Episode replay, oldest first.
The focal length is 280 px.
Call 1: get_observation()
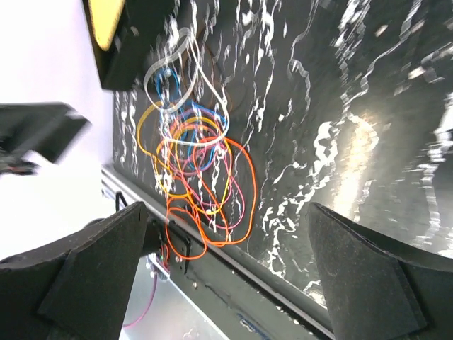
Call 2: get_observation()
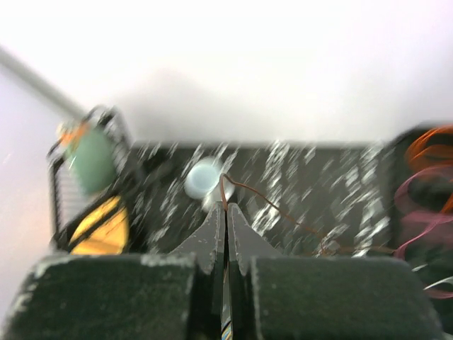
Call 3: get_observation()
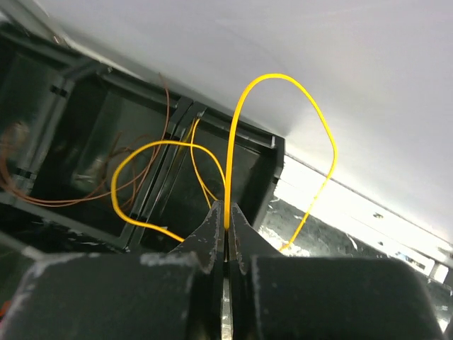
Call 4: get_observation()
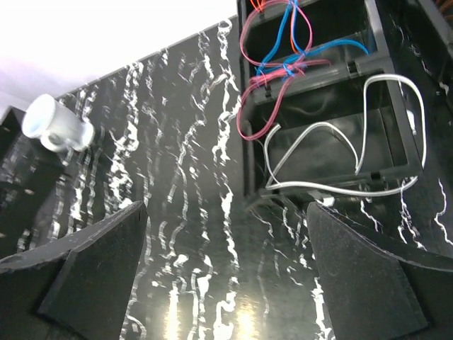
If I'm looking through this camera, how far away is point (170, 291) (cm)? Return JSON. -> {"estimate_cm": 37.7}
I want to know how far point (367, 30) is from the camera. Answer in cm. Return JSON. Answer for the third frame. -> {"estimate_cm": 11.6}
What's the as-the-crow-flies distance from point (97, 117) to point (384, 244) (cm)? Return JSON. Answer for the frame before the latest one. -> {"estimate_cm": 42.4}
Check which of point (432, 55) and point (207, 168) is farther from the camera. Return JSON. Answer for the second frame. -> {"estimate": "point (207, 168)"}
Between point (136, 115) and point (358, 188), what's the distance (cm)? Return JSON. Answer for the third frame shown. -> {"estimate_cm": 31.1}
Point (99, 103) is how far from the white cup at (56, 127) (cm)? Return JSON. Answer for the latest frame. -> {"estimate_cm": 12.5}
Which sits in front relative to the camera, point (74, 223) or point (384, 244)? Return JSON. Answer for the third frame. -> {"estimate": "point (74, 223)"}
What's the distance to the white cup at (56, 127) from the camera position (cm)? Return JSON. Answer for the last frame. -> {"estimate_cm": 49.9}
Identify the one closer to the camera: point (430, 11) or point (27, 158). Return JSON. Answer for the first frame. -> {"estimate": "point (430, 11)"}
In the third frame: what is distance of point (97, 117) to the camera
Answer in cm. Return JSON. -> {"estimate_cm": 35.1}
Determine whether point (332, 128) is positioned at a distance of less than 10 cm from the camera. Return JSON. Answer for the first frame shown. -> {"estimate": false}
